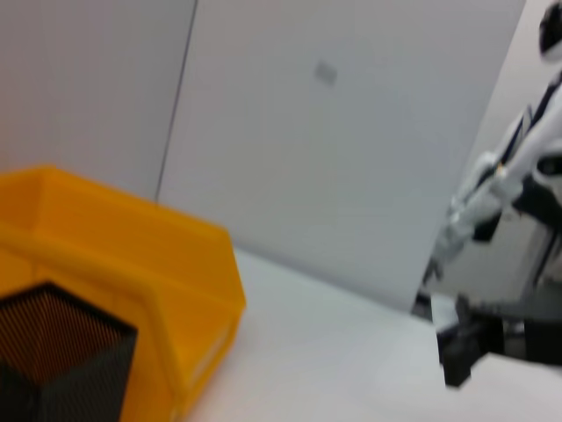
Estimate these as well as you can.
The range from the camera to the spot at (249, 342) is 54.6 cm.
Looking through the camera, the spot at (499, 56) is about 65.1 cm away.
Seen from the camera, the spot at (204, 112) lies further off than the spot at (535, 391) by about 15.3 cm.
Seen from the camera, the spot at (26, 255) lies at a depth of 36.0 cm.
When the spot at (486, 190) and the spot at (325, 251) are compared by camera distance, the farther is the spot at (486, 190).
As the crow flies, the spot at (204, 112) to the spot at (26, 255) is 44.1 cm.
